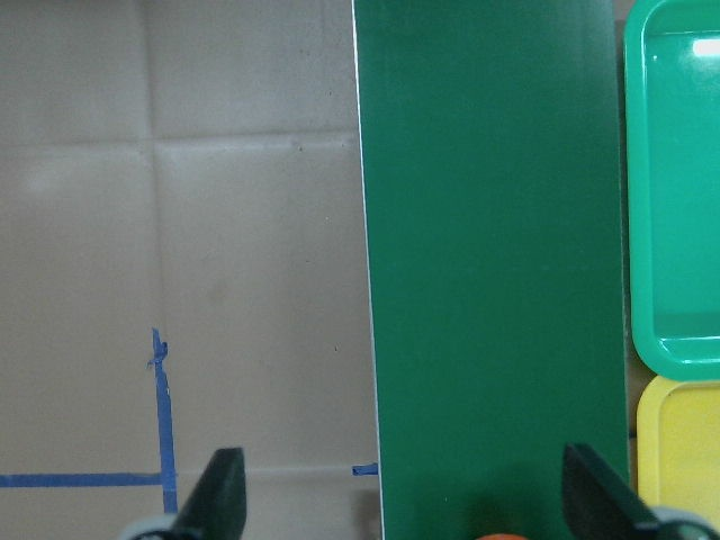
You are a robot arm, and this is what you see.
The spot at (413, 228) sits 304 mm from the camera.
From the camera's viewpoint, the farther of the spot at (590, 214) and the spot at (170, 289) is the spot at (170, 289).
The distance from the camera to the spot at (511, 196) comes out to 303 mm.
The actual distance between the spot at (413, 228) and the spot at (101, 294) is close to 242 mm.
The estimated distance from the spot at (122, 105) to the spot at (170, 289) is 139 mm.
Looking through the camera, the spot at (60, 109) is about 379 mm away.
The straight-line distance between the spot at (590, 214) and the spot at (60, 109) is 372 mm.
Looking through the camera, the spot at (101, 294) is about 385 mm away.
